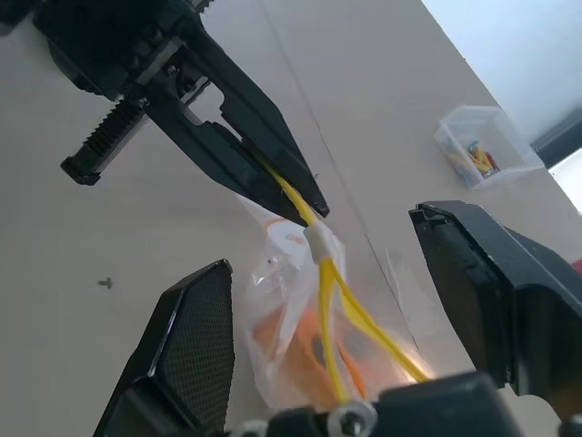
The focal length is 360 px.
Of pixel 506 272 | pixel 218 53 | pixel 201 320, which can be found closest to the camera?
pixel 506 272

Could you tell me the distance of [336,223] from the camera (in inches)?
13.32

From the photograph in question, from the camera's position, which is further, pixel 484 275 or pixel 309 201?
pixel 309 201

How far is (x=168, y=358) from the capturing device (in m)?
0.07

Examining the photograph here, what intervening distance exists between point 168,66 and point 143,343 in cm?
9.4

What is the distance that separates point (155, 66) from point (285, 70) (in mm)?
300

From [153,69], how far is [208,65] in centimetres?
1.9

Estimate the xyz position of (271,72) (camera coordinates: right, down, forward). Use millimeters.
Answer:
(-17, -154, 379)

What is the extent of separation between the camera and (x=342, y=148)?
39.4cm

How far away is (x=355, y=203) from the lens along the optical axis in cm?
36.7

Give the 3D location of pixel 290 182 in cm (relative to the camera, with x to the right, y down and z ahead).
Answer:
(0.1, -1.3, 12.9)

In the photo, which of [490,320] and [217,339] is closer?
[490,320]

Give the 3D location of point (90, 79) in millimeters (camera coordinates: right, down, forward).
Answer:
(-65, -45, 117)

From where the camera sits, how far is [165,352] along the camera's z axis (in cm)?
6.7

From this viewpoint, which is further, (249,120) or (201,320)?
(249,120)

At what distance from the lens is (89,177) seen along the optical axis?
0.14 m

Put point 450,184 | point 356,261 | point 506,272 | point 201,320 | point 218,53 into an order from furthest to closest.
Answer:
point 450,184, point 356,261, point 218,53, point 201,320, point 506,272

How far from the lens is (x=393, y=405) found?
0.05m

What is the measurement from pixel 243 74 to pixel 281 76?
27.8 cm

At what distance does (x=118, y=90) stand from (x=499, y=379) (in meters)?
0.13

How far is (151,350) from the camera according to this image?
0.221 feet

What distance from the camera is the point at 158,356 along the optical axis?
0.07 meters
